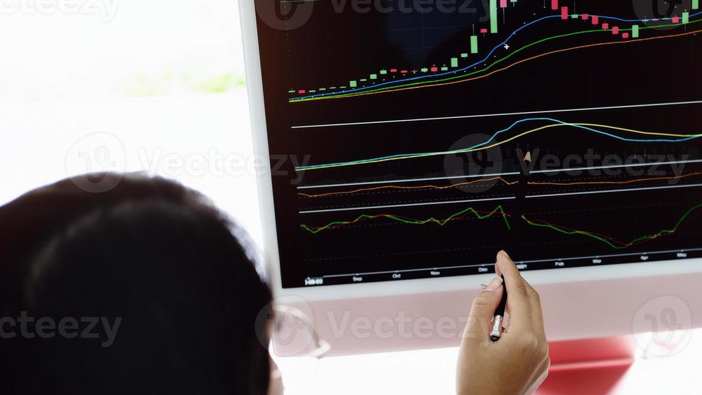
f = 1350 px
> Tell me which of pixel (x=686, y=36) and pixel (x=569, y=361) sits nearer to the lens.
pixel (x=686, y=36)
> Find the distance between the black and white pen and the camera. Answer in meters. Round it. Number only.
1.07
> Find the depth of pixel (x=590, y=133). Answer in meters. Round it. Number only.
1.09
